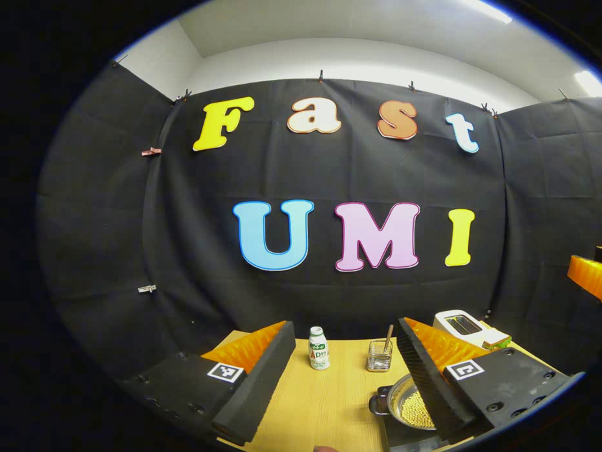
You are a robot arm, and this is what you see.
depth from camera for point 206,143 -> roughly 85.3 centimeters
Camera-to-point 431,79 range? -> roughly 79.6 centimeters
Tell me the distance between the camera and point 469,107. -> roughly 72.5 centimeters
Report the depth value at point 428,284. -> roughly 75.0 centimeters
Which is farther away in this picture, point 469,324 or point 350,301? -> point 350,301
I'd like the distance from the camera to point 192,159. -> roughly 85.6 centimeters
